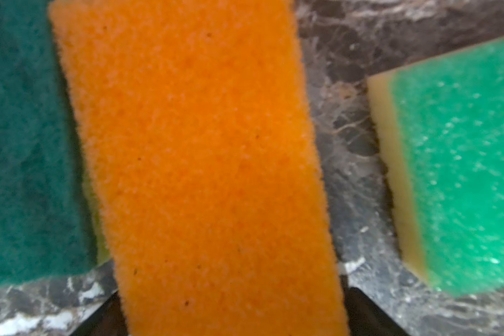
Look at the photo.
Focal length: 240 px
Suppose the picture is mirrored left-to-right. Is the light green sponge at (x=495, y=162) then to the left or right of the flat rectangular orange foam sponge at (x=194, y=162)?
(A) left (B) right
(A) left

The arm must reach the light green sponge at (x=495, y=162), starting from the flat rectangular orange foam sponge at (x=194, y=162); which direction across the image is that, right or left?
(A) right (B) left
(A) right

